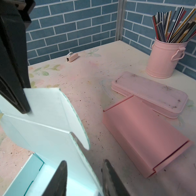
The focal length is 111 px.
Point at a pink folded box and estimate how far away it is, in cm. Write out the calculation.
Pixel: (144, 135)
Edge pixels: (122, 148), (161, 118)
Size in pixels = sqrt((161 - 122)^2 + (148 - 118)^2) = 49 px
True size ≈ 10.8 cm
Depth = focal length * true size / size in pixels = 111 * 10.8 / 49 = 24.5 cm
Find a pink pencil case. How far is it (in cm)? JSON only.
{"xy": [148, 95], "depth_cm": 32.0}
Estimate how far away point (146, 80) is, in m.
0.363
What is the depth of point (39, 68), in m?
0.562
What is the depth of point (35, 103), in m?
0.107
